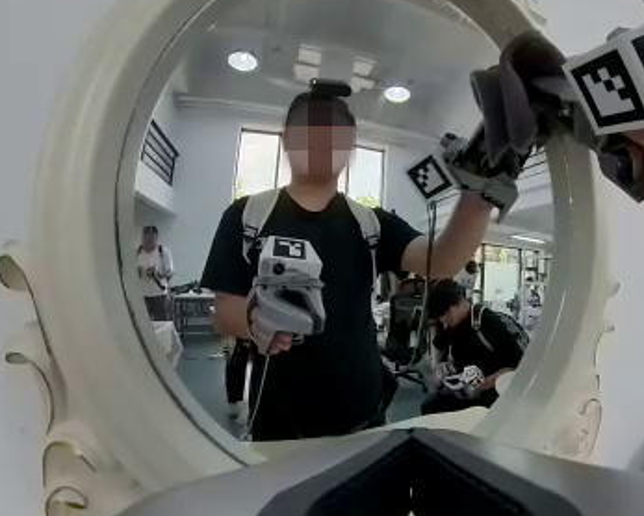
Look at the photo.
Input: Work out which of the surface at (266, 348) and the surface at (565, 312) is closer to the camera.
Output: the surface at (565, 312)
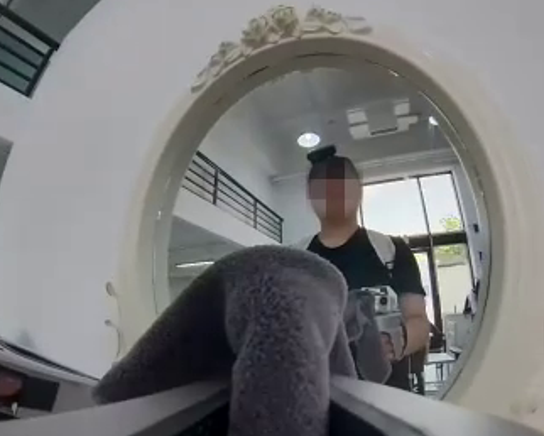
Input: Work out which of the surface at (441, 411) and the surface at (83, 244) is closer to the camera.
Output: the surface at (441, 411)
